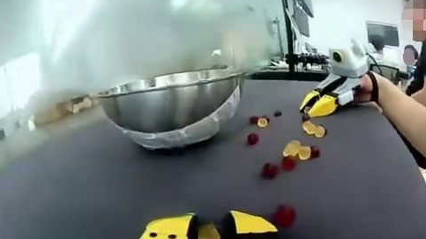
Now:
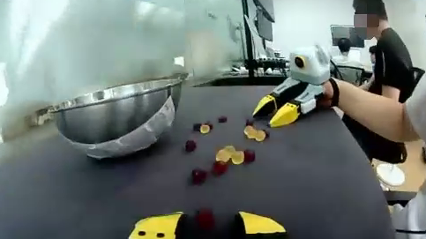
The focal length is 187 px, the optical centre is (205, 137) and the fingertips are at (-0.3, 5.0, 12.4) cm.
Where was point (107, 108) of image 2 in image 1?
[166, 96]
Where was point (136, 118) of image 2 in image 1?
[198, 107]
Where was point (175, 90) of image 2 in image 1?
[240, 80]
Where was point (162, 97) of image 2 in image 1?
[230, 86]
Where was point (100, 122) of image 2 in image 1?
[158, 109]
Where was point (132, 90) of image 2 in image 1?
[188, 79]
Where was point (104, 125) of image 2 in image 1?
[162, 113]
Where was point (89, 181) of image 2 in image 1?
[138, 172]
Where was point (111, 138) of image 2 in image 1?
[173, 128]
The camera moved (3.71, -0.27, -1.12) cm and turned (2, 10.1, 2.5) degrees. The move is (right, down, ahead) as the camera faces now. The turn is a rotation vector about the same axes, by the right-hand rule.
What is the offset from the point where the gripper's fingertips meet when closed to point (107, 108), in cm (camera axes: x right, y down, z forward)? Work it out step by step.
In image 1: (166, 96)
Lens distortion: too large to triangulate
Estimated depth ~ 16.3 cm
Right of the camera ~ -9.6 cm
Down from the camera ~ -2.8 cm
From the fingertips = (right, down, depth) - fingertips = (-9.6, -2.8, 16.3) - (-0.3, 5.0, 12.4) = (-9.3, -7.8, 3.9) cm
If I closed now, would that point be between the fingertips? no
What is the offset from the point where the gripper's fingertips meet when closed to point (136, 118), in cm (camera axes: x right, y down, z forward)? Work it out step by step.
In image 1: (198, 107)
Lens distortion: too large to triangulate
Estimated depth ~ 18.5 cm
Right of the camera ~ -7.2 cm
Down from the camera ~ -1.9 cm
From the fingertips = (right, down, depth) - fingertips = (-7.2, -1.9, 18.5) - (-0.3, 5.0, 12.4) = (-6.9, -6.9, 6.1) cm
If I closed now, would that point be between the fingertips? no
